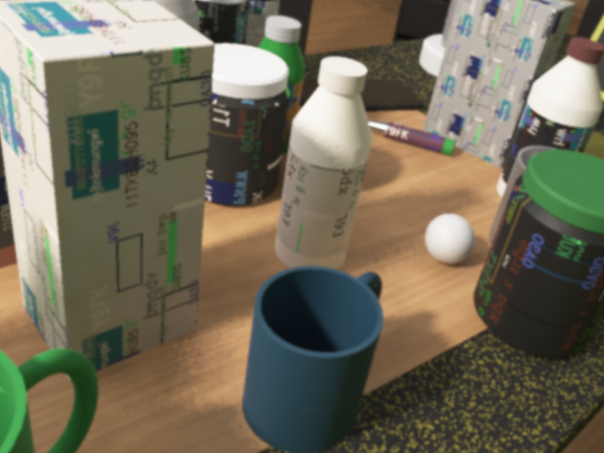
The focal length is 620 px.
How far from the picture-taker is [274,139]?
1.633ft

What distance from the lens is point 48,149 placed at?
0.928ft

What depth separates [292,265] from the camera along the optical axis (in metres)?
0.47

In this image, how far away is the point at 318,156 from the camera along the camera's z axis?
1.347ft

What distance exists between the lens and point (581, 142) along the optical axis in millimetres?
534

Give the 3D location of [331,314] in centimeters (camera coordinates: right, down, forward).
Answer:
(1.8, 5.2, 37.1)

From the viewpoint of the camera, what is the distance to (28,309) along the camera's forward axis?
15.71 inches

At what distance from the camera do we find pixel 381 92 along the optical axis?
2.429 feet

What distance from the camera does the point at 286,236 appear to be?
1.509 feet

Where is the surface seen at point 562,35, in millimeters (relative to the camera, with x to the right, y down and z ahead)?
(261, -193, 593)

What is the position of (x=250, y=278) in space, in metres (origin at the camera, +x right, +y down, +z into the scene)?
(-0.035, 0.037, 0.455)

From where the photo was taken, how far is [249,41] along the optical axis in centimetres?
67.5
